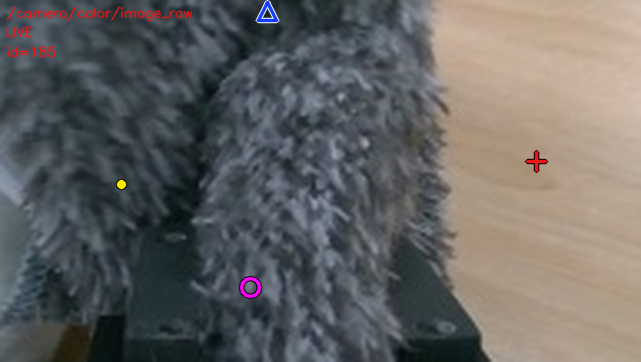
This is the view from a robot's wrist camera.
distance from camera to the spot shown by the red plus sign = 21.8 cm
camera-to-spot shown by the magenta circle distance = 7.7 cm
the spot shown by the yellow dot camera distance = 9.1 cm
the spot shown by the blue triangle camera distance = 9.7 cm
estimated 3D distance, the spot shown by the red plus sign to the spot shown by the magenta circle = 15.7 cm
